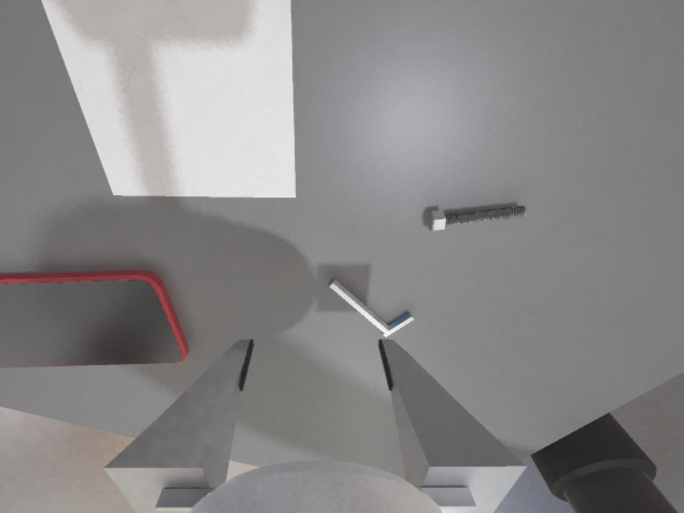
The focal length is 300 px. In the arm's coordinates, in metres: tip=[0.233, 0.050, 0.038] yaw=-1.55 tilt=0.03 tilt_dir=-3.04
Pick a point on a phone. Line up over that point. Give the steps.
Phone: at (64, 320)
Where the gripper would land: (315, 297)
Error right in the image ≈ -0.150 m
Error up in the image ≈ -0.012 m
Image right, in the arm's axes = (cos(yaw), sin(yaw)) = (cos(-1.55), sin(-1.55)) = (0.021, -1.000)
Image up, in the arm's axes = (-sin(yaw), cos(yaw)) = (1.000, 0.021)
Move = error right · image right + error up · image up = -0.150 · (0.021, -1.000) + (-0.012) · (1.000, 0.021) = (-0.015, 0.150) m
New position = tip + move = (0.233, 0.050) + (-0.015, 0.150) = (0.218, 0.200) m
Length of the move = √((-0.015)² + 0.150²) = 0.151 m
Lined up already (within 0.02 m)? 0.151 ≥ 0.02, so no
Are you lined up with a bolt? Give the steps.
Bolt: at (469, 216)
Where the gripper would land: (315, 297)
Error right in the image ≈ 0.075 m
Error up in the image ≈ 0.054 m
Image right, in the arm's axes = (cos(yaw), sin(yaw)) = (cos(-1.55), sin(-1.55)) = (0.021, -1.000)
Image up, in the arm's axes = (-sin(yaw), cos(yaw)) = (1.000, 0.021)
Move = error right · image right + error up · image up = 0.075 · (0.021, -1.000) + 0.054 · (1.000, 0.021) = (0.056, -0.074) m
New position = tip + move = (0.233, 0.050) + (0.056, -0.074) = (0.289, -0.024) m
Length of the move = √(0.056² + (-0.074)²) = 0.093 m
Lined up (within 0.02 m)? 0.093 ≥ 0.02, so no
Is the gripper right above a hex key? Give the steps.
Hex key: at (367, 312)
Where the gripper would land: (315, 297)
Error right in the image ≈ 0.032 m
Error up in the image ≈ -0.009 m
Image right, in the arm's axes = (cos(yaw), sin(yaw)) = (cos(-1.55), sin(-1.55)) = (0.021, -1.000)
Image up, in the arm's axes = (-sin(yaw), cos(yaw)) = (1.000, 0.021)
Move = error right · image right + error up · image up = 0.032 · (0.021, -1.000) + (-0.009) · (1.000, 0.021) = (-0.008, -0.032) m
New position = tip + move = (0.233, 0.050) + (-0.008, -0.032) = (0.225, 0.018) m
Length of the move = √((-0.008)² + (-0.032)²) = 0.033 m
Lined up (within 0.02 m)? 0.033 ≥ 0.02, so no
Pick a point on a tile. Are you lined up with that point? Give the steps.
Tile: at (184, 93)
Where the gripper would land: (315, 297)
Error right in the image ≈ -0.053 m
Error up in the image ≈ 0.105 m
Image right, in the arm's axes = (cos(yaw), sin(yaw)) = (cos(-1.55), sin(-1.55)) = (0.021, -1.000)
Image up, in the arm's axes = (-sin(yaw), cos(yaw)) = (1.000, 0.021)
Move = error right · image right + error up · image up = -0.053 · (0.021, -1.000) + 0.105 · (1.000, 0.021) = (0.104, 0.055) m
New position = tip + move = (0.233, 0.050) + (0.104, 0.055) = (0.337, 0.105) m
Length of the move = √(0.104² + 0.055²) = 0.118 m
Lined up (within 0.02 m)? 0.118 ≥ 0.02, so no
